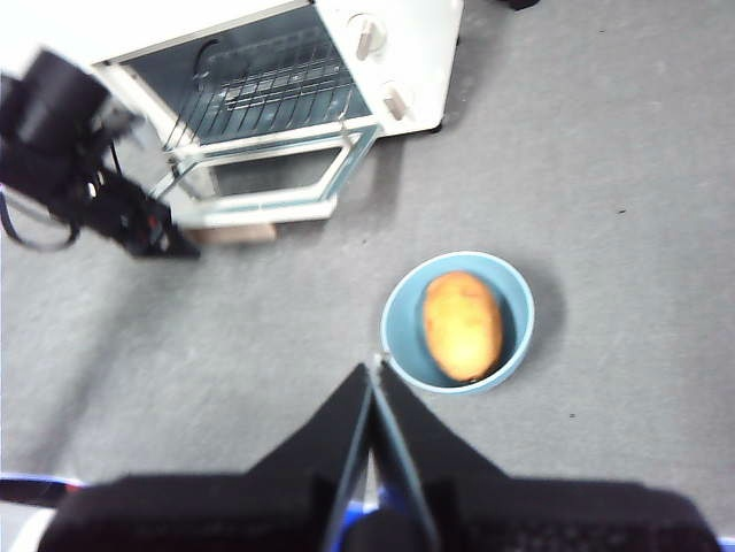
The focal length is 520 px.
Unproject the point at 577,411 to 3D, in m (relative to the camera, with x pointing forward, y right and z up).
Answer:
(0.388, 0.149, -0.102)

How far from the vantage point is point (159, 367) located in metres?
0.576

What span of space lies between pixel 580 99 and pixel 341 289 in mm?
313

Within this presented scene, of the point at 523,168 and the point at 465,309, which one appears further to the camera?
the point at 523,168

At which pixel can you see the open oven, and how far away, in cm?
(402, 45), 47.6 cm

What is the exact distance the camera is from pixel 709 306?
0.389m

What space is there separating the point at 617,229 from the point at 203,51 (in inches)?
21.49

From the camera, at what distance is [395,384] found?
0.379ft

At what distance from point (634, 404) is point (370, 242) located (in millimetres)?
290

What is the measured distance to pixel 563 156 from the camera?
0.508m

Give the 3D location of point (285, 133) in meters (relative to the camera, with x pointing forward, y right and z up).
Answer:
(0.615, -0.108, 0.166)

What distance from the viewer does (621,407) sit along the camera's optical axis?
377mm

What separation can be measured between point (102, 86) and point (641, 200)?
0.464m

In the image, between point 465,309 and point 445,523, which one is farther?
point 465,309

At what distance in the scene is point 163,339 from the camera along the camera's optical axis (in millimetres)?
596

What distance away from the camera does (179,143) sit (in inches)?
26.27

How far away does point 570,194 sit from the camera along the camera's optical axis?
48.3 centimetres

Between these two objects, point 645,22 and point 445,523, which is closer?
point 445,523

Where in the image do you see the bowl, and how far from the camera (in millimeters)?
(402,332), 437 millimeters

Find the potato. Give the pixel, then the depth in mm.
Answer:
[463,323], 390 mm
